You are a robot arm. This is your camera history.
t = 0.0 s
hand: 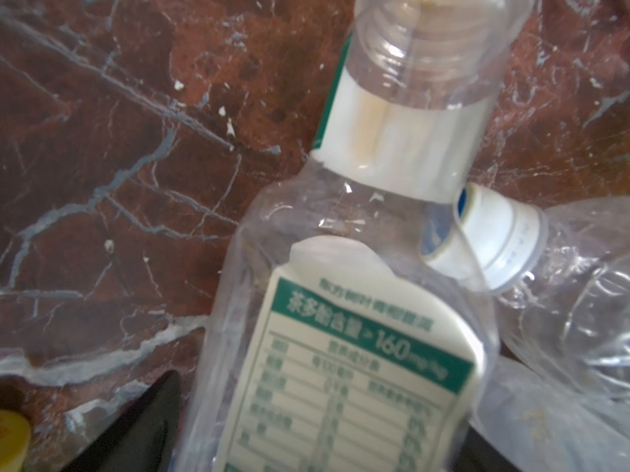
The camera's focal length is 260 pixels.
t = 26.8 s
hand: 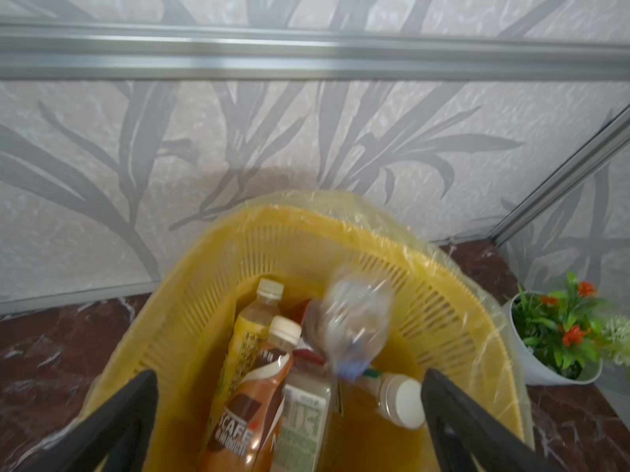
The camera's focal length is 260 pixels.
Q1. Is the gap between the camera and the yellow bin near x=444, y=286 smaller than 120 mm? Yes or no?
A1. No

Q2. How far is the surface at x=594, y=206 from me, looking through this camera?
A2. About 553 mm

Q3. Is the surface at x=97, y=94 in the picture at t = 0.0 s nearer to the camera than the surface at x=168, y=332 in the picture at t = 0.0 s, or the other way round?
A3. The surface at x=97, y=94 in the picture at t = 0.0 s

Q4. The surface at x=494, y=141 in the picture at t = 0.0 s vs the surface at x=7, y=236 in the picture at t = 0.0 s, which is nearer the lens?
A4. The surface at x=7, y=236 in the picture at t = 0.0 s

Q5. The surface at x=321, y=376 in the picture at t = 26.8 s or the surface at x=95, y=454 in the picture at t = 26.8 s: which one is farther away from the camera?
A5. The surface at x=321, y=376 in the picture at t = 26.8 s

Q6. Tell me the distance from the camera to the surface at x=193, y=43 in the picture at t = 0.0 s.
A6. About 83 mm

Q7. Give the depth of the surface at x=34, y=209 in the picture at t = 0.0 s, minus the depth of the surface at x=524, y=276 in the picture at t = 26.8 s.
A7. -600 mm

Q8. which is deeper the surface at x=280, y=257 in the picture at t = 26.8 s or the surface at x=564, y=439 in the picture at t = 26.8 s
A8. The surface at x=564, y=439 in the picture at t = 26.8 s

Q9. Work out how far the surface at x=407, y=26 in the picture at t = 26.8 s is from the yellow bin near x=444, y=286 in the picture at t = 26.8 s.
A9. About 249 mm

